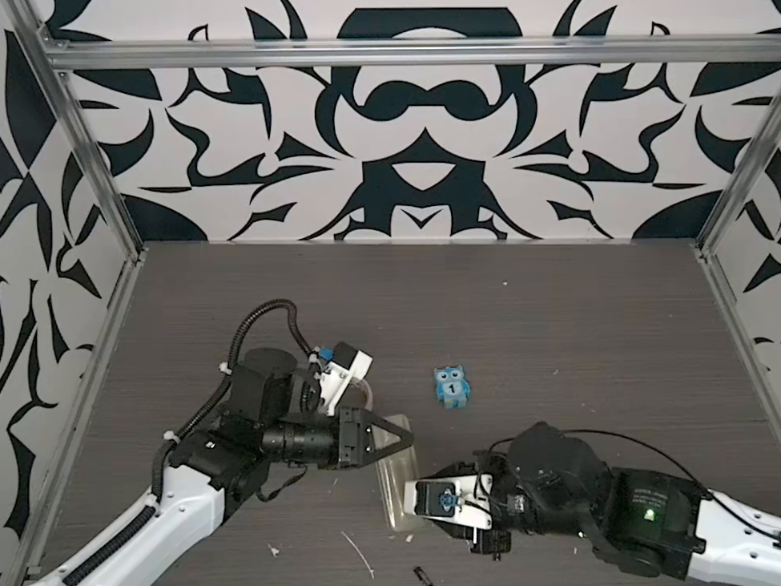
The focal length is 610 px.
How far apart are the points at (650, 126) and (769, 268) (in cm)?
33.4
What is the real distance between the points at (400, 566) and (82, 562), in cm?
48.2
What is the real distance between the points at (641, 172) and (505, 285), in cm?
33.0
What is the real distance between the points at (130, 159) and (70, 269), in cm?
23.1
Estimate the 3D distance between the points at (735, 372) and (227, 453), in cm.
89.5
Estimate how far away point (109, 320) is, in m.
1.177
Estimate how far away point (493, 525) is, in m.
0.609
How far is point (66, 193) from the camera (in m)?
1.030
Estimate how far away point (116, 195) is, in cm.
116.6
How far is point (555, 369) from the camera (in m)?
1.043
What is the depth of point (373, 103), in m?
1.046
